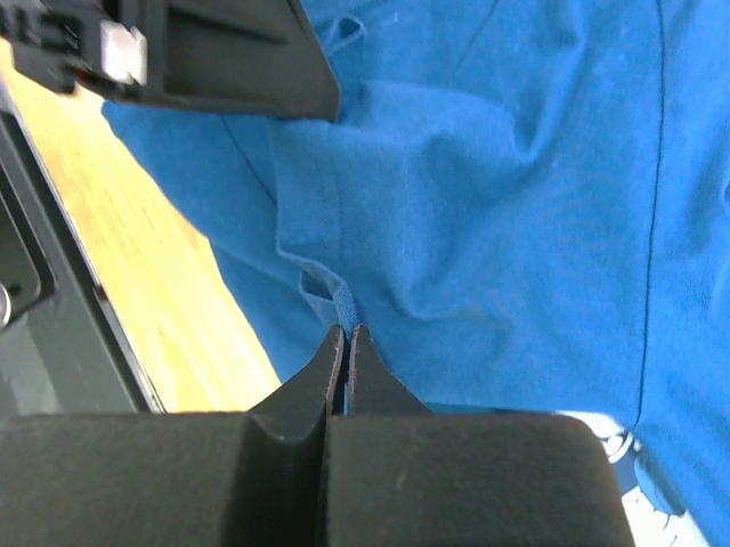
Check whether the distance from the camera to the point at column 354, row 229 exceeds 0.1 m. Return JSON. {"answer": true}
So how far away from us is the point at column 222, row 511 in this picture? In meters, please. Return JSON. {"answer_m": 0.034}
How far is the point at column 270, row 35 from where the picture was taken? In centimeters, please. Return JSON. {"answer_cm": 13.2}
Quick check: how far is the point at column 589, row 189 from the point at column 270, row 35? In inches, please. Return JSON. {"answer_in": 5.1}
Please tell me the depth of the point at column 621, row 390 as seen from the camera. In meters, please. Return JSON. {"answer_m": 0.168}
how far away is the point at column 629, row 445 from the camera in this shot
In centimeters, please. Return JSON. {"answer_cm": 18.0}
